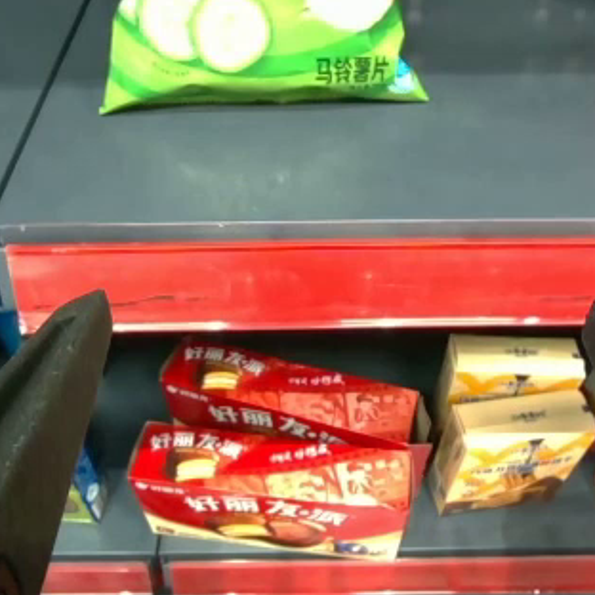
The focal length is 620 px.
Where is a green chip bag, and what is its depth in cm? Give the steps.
Position in the image: (210, 46)
Edges: (111, 52), (400, 40)
Size in pixels = sqrt((400 - 111)^2 + (52 - 40)^2) = 289 px
Physical size: about 14.8 cm
Distance from the camera = focal length * physical size / size in pixels = 620 * 14.8 / 289 = 31.8 cm
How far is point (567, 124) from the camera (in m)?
0.345
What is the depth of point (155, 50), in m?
0.307
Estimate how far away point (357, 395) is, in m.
0.572
